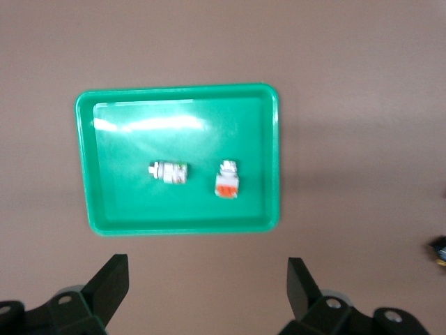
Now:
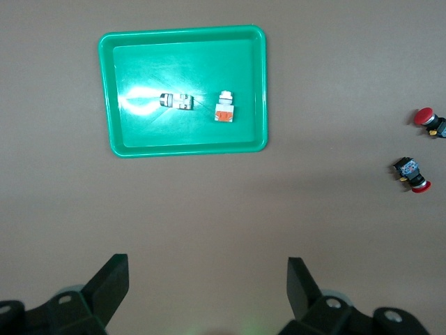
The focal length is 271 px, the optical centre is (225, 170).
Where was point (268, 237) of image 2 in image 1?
[278, 327]
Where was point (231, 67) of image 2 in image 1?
[236, 130]
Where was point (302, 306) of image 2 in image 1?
on the gripper
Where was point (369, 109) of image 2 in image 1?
[401, 179]
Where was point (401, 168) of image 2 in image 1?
[441, 251]
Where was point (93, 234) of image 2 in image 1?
hidden
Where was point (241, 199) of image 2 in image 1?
[246, 283]
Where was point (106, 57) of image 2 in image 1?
[84, 118]
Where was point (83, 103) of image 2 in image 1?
[57, 170]
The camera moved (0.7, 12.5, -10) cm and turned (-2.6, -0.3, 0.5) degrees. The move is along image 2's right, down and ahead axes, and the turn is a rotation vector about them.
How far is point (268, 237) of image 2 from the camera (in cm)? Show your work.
Same point in image 1: (278, 327)
Lens distortion: small
With the camera's turn undone = (278, 327) rotated by (2.6, 0.3, -0.5) degrees = (279, 311)
Shift in y = 311 - 237 = 74 px
Pixels from centre = 311 - 170 = 141 px
Depth = (focal length * move down - pixels from centre * move ahead) / shift = (271 * 12.5 - 141 * (-10)) / 74 = (3387.5 - (-1410)) / 74 = 4797.5 / 74 = 64.8 cm
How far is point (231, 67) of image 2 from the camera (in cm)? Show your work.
Same point in image 1: (236, 130)
Lens distortion: small
With the camera's turn undone = (236, 130) rotated by (2.6, 0.3, -0.5) degrees = (237, 117)
Shift in y = 117 - 67 = 50 px
Pixels from centre = 117 - 170 = -53 px
Depth = (focal length * move down - pixels from centre * move ahead) / shift = (271 * 12.5 - (-53) * (-10)) / 50 = (3387.5 - 530) / 50 = 2857.5 / 50 = 57.1 cm
